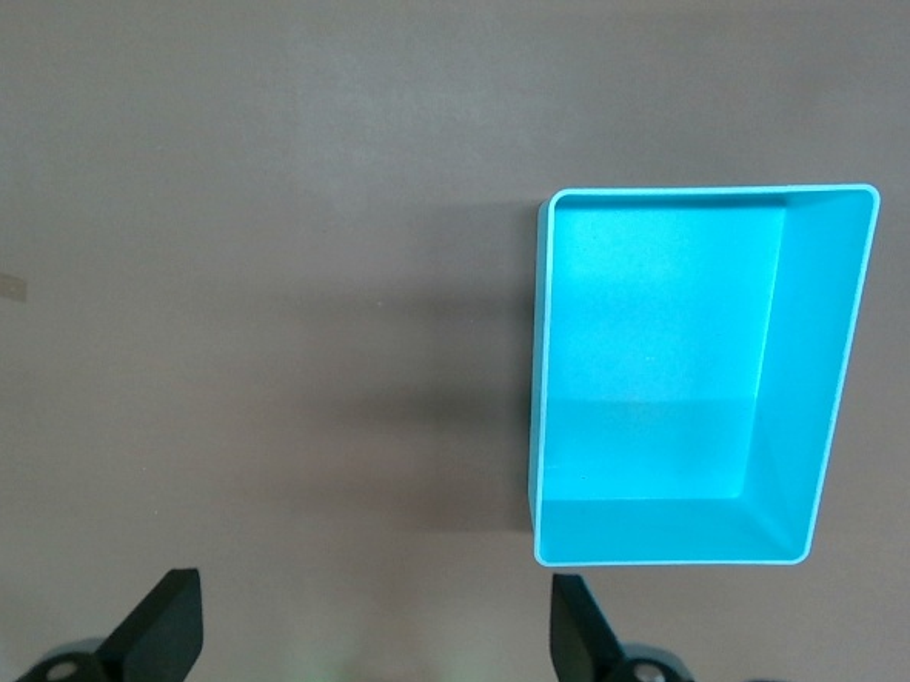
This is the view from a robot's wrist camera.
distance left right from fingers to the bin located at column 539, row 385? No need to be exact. Should be 4 inches to the right.
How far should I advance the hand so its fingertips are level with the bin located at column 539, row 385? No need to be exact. The bin located at column 539, row 385: 13 inches.
